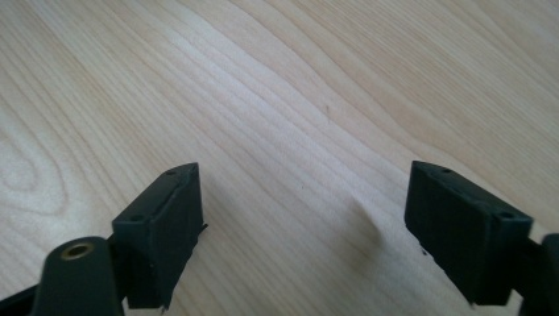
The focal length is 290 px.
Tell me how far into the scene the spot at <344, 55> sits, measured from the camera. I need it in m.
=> Approx. 0.145 m.
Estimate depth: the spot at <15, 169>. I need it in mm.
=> Approx. 101 mm.
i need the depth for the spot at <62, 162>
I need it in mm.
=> Approx. 104 mm.
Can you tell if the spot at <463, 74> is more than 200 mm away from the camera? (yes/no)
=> No.
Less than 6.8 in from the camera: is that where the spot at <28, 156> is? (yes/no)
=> Yes.
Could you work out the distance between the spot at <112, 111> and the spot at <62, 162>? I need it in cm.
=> Approx. 2.6 cm.
